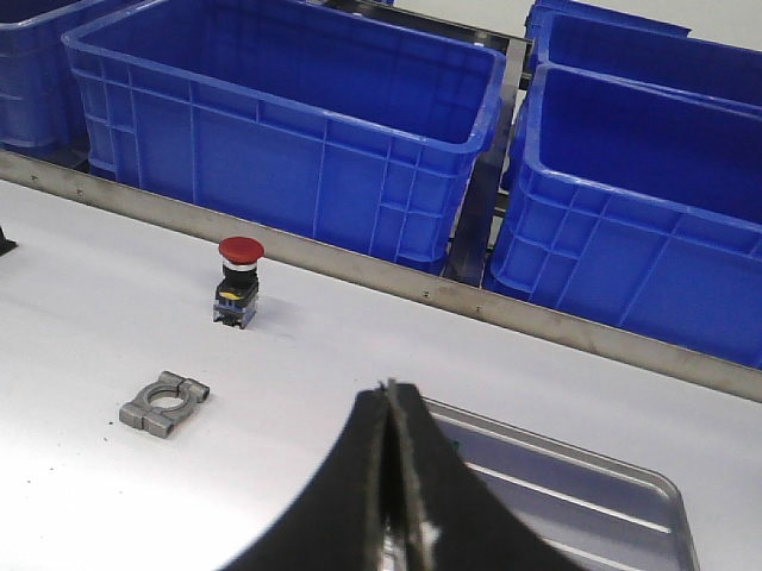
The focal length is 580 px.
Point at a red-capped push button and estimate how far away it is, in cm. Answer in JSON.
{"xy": [242, 250], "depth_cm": 50.8}
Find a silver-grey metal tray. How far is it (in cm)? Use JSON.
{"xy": [610, 512], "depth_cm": 43.3}
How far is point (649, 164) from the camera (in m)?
0.81
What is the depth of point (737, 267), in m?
0.53
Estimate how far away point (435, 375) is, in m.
0.53
